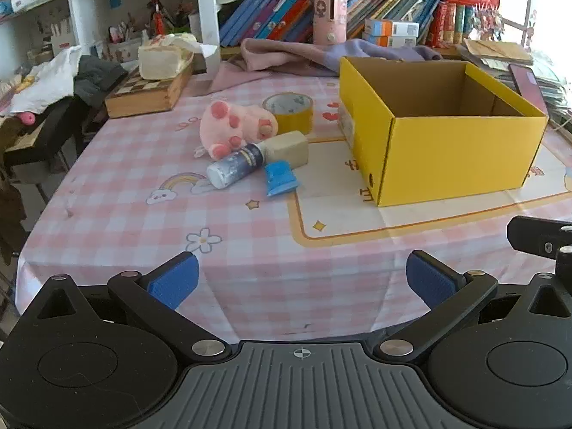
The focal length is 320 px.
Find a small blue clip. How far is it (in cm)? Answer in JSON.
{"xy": [280, 178], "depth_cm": 38.2}
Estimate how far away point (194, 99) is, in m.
0.62
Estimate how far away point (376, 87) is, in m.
0.50
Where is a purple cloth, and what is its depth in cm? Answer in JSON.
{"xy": [302, 51], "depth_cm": 68.1}
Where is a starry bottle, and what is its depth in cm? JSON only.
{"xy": [238, 165], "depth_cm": 39.5}
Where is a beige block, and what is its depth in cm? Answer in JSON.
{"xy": [292, 148], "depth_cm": 40.9}
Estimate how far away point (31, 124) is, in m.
0.53
